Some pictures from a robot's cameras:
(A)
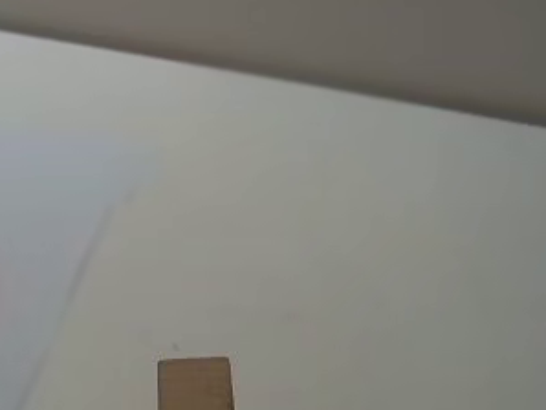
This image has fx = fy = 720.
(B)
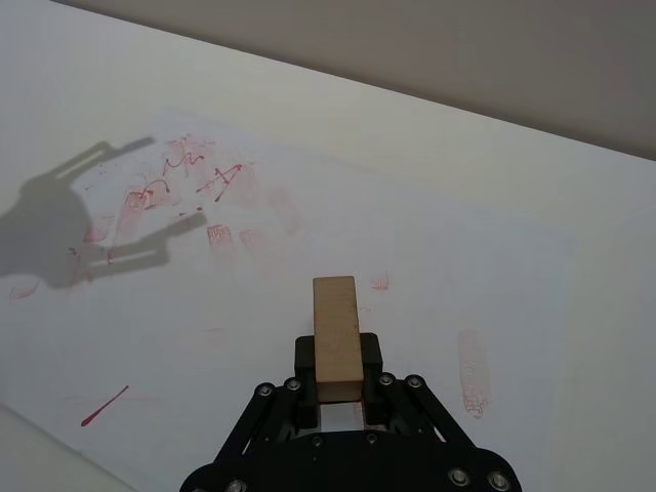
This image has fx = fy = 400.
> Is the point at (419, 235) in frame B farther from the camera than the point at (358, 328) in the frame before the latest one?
Nope.
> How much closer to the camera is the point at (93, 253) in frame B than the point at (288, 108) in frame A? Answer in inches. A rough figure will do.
7 inches.
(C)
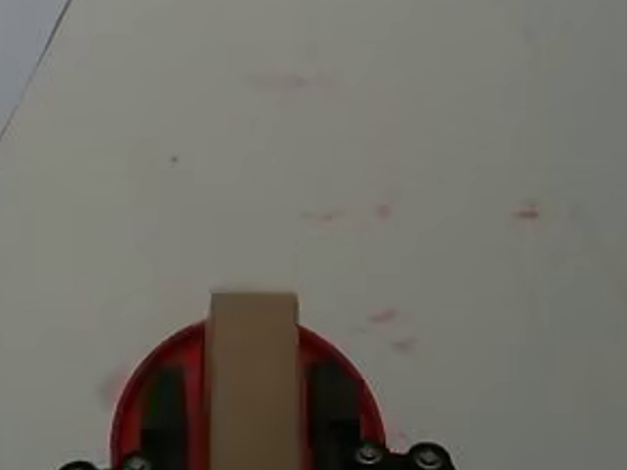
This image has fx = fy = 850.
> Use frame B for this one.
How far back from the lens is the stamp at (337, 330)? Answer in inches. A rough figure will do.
About 6 inches.
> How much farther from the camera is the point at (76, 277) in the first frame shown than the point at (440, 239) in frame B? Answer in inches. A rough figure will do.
3 inches.
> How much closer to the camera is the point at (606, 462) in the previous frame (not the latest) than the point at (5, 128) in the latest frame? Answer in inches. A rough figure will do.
4 inches.
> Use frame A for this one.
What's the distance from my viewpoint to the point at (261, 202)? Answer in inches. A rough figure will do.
About 13 inches.
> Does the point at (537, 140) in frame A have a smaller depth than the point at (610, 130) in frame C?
Nope.
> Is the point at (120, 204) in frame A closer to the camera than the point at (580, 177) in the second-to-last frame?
Nope.
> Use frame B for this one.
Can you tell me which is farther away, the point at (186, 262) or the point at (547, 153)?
The point at (547, 153).
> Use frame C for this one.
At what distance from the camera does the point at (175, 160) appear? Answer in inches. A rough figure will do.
About 10 inches.
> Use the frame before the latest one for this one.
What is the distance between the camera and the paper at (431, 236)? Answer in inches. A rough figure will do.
About 9 inches.
